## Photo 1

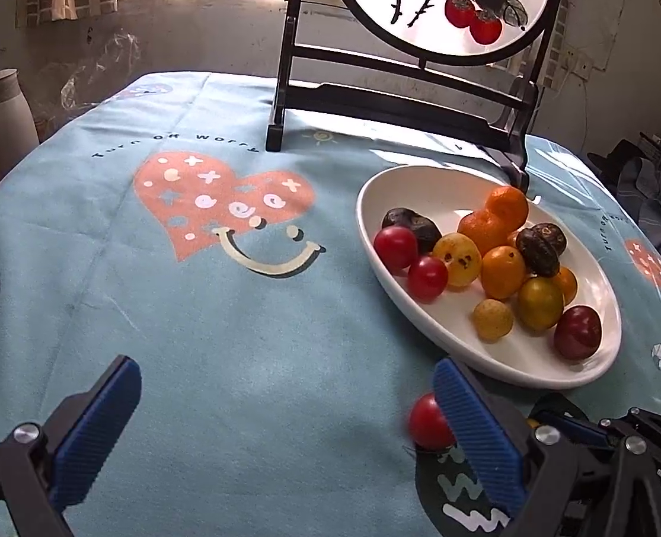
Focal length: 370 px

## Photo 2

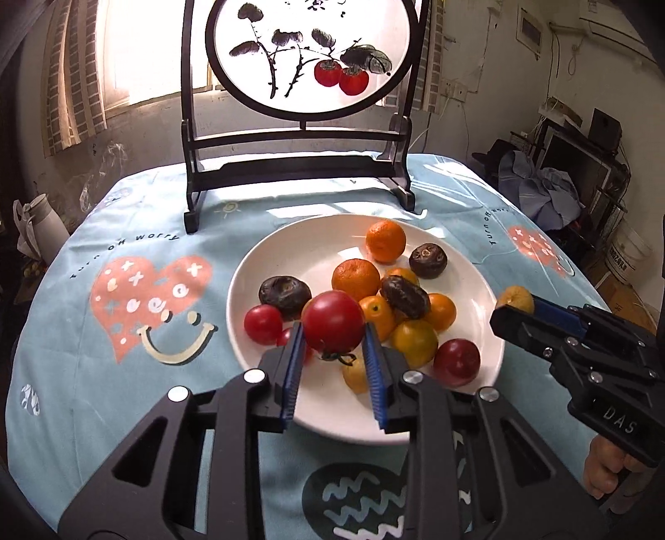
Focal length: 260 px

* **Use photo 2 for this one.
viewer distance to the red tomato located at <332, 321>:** 10.9 cm.
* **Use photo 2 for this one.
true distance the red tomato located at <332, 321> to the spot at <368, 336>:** 1.8 cm.
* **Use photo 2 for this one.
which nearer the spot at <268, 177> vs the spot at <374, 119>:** The spot at <268, 177>.
